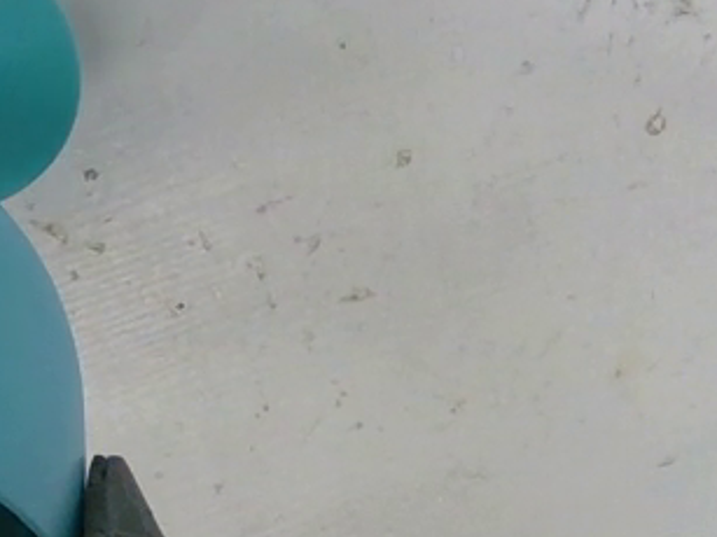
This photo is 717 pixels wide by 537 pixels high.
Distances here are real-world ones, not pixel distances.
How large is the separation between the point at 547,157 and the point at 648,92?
3.4cm

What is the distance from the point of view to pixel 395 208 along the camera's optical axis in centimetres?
32.5

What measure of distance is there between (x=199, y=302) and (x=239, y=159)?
46 mm

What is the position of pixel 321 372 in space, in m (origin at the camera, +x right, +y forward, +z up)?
(-0.013, 0.334, -0.034)

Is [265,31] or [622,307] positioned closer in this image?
[265,31]

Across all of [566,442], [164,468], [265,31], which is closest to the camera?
[265,31]

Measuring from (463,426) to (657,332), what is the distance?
2.73 inches

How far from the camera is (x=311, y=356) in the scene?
332 mm

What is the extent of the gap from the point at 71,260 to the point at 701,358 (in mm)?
214

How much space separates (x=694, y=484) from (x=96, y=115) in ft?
0.81

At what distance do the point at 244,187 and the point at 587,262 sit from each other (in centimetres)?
11.5

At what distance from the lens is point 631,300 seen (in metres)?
0.36

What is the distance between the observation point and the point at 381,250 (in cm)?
32.8

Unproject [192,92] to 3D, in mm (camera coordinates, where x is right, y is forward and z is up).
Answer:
(-49, 296, 51)

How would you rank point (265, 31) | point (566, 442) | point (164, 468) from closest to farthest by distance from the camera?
point (265, 31) < point (164, 468) < point (566, 442)

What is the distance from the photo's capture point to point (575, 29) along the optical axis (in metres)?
0.32

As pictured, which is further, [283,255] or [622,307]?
[622,307]

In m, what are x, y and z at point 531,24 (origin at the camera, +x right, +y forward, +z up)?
(0.047, 0.320, 0.070)

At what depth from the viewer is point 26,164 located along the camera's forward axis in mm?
243

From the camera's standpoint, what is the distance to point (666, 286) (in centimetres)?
35.9

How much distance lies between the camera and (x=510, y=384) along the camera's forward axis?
1.164 ft

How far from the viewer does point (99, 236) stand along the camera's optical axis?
300 mm

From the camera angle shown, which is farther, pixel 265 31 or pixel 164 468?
pixel 164 468
